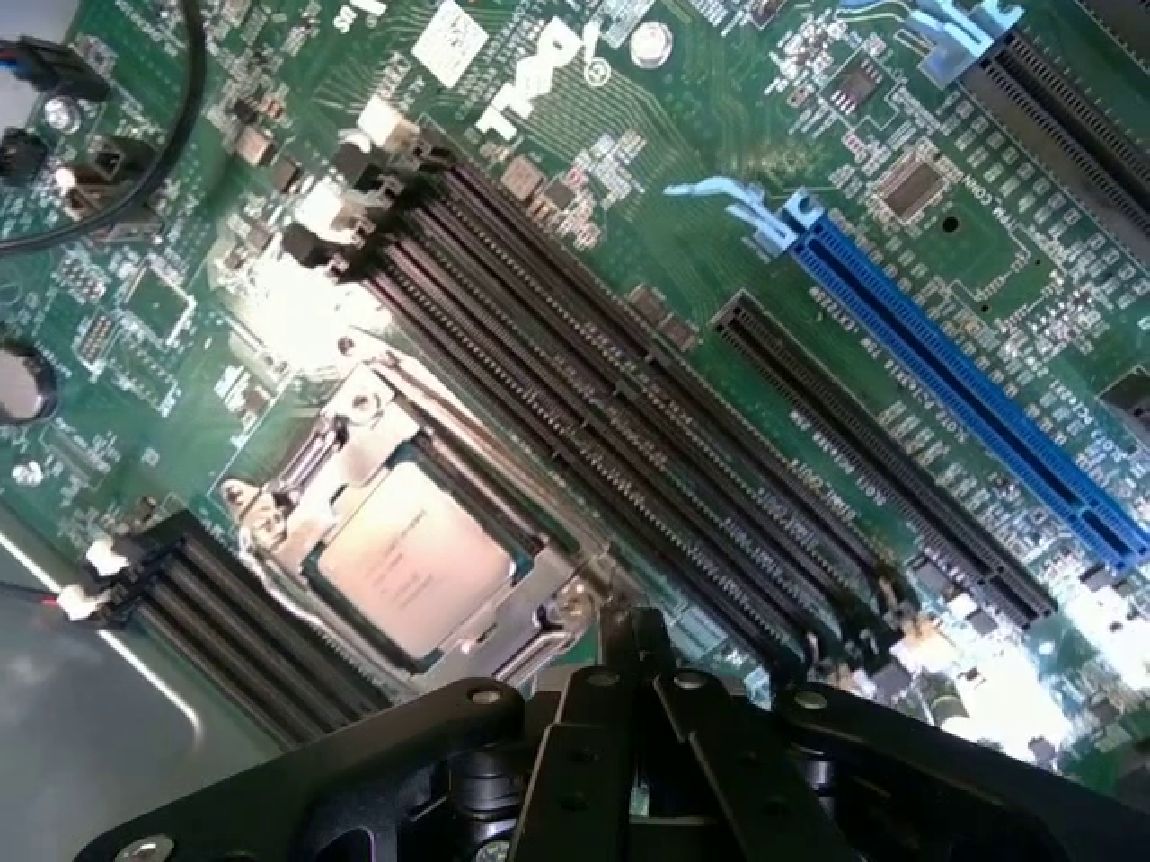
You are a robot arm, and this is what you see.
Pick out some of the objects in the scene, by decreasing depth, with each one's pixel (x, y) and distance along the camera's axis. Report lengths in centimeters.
black RAM slot: [198, 598], 19.9 cm
green computer motherboard: [185, 361], 18.3 cm
black PCIe slot: [584, 467], 16.1 cm
black PCIe slot: [493, 333], 16.0 cm
black PCIe slot: [489, 279], 15.4 cm
black PCIe slot: [563, 284], 15.1 cm
black PCIe slot: [983, 566], 14.2 cm
blue PCIe slot: [804, 230], 12.6 cm
black PCIe slot: [1052, 117], 11.8 cm

